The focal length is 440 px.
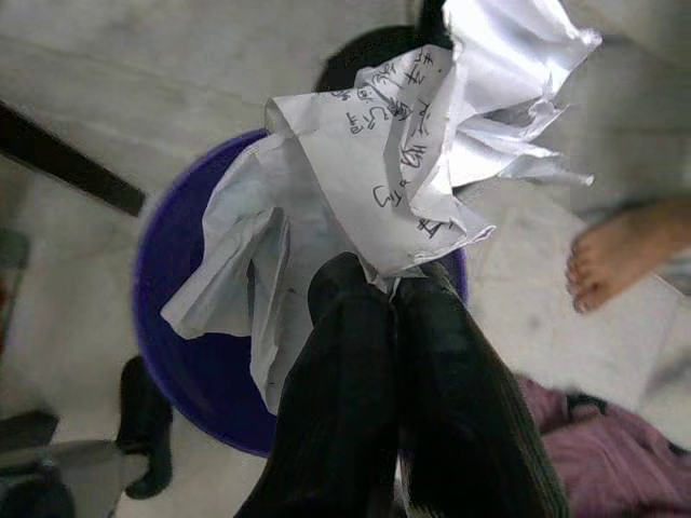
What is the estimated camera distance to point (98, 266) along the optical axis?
0.611 metres

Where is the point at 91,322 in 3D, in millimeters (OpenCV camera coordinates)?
(-346, 90, 603)

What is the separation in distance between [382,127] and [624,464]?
64.2cm

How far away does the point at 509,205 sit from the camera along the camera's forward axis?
632 mm

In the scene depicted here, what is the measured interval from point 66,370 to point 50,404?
0.047 metres

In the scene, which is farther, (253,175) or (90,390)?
(90,390)

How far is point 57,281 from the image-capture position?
2.001 feet

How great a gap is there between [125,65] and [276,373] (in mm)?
691

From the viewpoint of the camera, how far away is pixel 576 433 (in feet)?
1.801

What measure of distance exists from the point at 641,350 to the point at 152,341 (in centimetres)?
63.0

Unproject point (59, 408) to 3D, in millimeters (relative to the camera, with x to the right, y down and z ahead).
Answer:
(-379, 203, 589)

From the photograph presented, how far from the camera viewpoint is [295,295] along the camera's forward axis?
0.114 metres

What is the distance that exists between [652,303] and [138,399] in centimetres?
70.5

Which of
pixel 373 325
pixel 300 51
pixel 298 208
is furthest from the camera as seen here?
pixel 300 51

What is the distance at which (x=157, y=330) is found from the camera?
1.124ft

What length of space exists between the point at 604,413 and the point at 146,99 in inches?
30.30

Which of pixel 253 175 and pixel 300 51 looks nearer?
pixel 253 175

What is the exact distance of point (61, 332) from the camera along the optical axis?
602 millimetres

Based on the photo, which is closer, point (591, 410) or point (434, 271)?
point (434, 271)

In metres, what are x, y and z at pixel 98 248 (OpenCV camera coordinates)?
(-0.342, -0.010, 0.614)

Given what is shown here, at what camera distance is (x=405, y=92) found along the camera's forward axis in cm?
9.9

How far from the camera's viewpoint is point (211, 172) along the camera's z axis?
0.353 metres

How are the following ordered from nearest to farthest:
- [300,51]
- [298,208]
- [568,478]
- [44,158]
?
[298,208] < [44,158] < [568,478] < [300,51]
